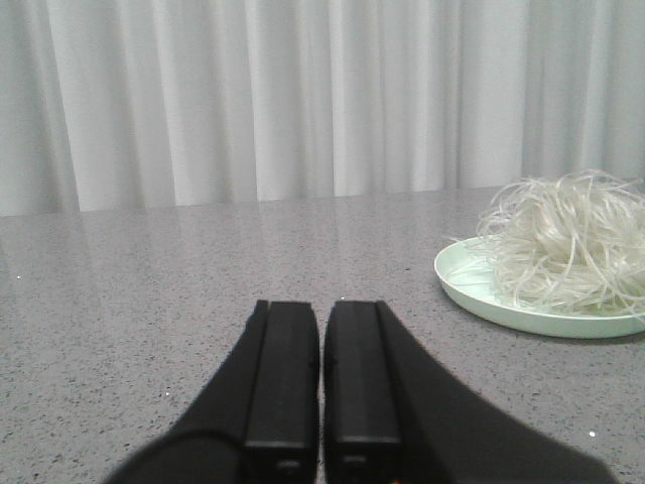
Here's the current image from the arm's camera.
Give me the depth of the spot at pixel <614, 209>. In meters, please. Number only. 0.353
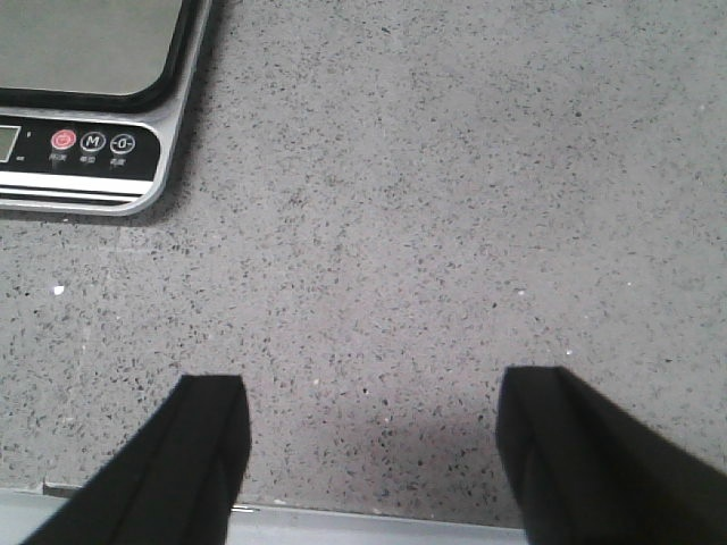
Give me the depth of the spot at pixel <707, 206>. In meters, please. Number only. 0.301
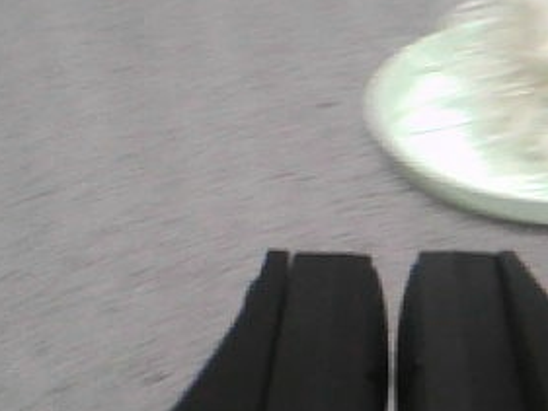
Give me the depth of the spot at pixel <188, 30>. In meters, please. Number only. 0.608
